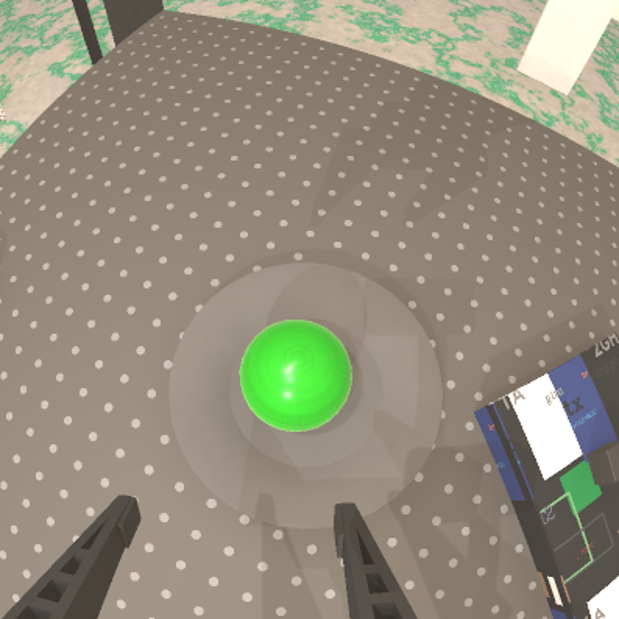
**gripper to the block at 611,462: go left or go right?**
Right.

**What is the forward (approach-axis) distance from the jaw tips to the block at 611,462? Roughly is fine.**
The block at 611,462: 87 mm.

**sideways + vertical offset from gripper axis to the book at 577,516
Roughly is fine.**
About 213 mm right and 101 mm down.

**Gripper pointing at the ball at 295,374 with under 30 mm of offset from its axis? Write 1 for yes and 0 for no.**
1

**Looking down the gripper's axis, how far ahead of the tips is the ball at 295,374? Roughly is fine.**
About 107 mm along the axis.

